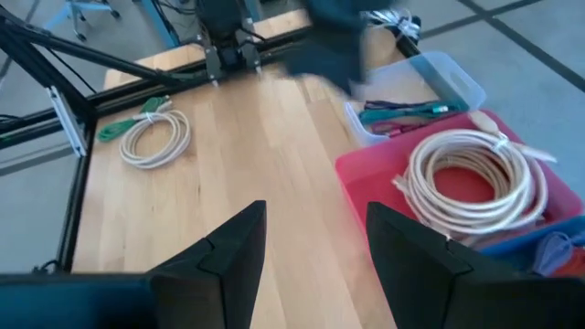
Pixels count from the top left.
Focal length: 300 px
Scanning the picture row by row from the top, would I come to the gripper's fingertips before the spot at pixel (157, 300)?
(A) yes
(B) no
A

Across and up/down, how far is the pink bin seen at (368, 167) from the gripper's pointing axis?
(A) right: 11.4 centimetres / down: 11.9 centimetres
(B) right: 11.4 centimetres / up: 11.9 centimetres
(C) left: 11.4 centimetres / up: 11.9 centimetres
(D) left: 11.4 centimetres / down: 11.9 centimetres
A

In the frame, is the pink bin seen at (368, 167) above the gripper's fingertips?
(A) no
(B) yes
B

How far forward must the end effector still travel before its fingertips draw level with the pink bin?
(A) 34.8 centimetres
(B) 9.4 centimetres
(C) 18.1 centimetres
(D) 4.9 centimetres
A

